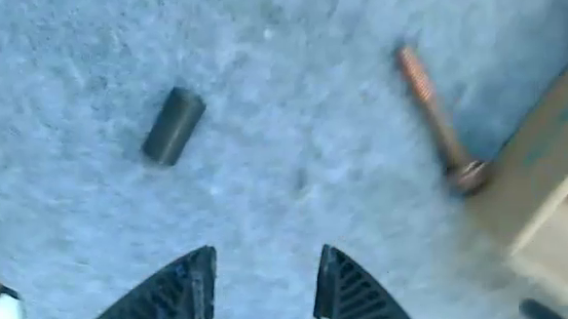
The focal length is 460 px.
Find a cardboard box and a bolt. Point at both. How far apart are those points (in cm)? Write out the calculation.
Cardboard box: at (521, 209), depth ≈ 19.0 cm
Bolt: at (466, 173), depth ≈ 21.6 cm
Offset across the image ≈ 1.8 cm
Depth offset = 21.6 - 19.0 = 2.6 cm
Distance = √(offset across the image² + depth offset²) = √(1.8² + 2.6²) = 3.2 cm
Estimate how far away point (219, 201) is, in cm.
23.5
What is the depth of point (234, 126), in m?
0.223
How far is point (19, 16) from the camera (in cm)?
21.3
